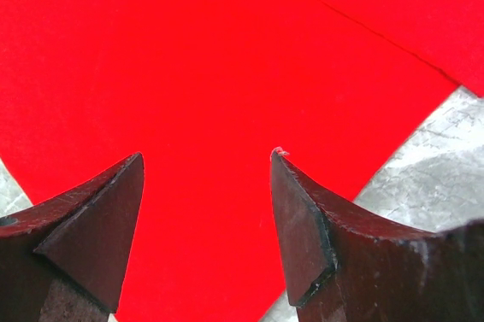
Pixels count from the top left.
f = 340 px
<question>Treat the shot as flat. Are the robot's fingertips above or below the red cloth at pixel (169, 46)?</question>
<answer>below</answer>
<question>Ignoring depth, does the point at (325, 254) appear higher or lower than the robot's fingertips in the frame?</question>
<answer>lower</answer>
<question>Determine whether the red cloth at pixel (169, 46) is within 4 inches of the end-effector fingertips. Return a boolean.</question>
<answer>false</answer>
